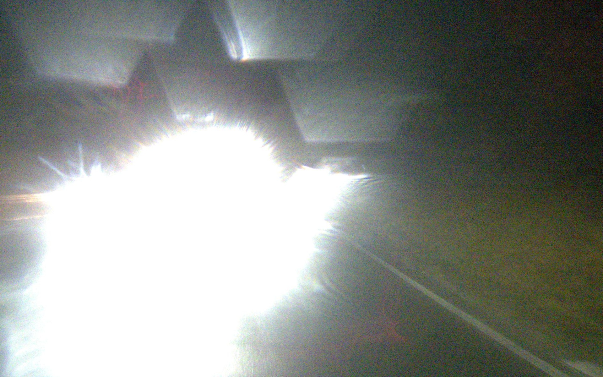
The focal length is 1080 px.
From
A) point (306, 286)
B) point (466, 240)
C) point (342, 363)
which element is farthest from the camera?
point (466, 240)

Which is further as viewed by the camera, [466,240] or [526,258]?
[466,240]

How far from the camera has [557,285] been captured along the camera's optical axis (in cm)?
1416

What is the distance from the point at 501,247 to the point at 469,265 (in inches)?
69.8

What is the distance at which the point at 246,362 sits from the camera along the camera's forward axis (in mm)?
8992

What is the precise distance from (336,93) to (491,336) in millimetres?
58529

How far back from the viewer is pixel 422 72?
36.4 metres

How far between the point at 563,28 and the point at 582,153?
3768 mm

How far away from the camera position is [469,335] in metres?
10.6

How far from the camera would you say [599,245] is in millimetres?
15327

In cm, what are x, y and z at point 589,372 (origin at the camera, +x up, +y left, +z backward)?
(-145, -225, -834)

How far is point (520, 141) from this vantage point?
31.0 meters

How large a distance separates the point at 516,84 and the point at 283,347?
79.8 feet

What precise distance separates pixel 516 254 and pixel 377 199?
30.4 metres

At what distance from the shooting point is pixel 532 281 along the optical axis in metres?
14.6

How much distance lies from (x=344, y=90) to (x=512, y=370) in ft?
200

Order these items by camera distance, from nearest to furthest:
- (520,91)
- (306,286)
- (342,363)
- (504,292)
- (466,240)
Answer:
(342,363)
(504,292)
(306,286)
(466,240)
(520,91)

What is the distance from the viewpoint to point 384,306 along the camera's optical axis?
43.1ft

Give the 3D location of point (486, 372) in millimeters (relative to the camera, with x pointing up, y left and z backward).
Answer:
(-1505, -1515, -8710)

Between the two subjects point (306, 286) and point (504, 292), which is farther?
point (306, 286)

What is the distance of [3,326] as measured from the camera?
35.5 ft

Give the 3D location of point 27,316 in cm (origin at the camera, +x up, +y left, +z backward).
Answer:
(-140, 292, -1156)
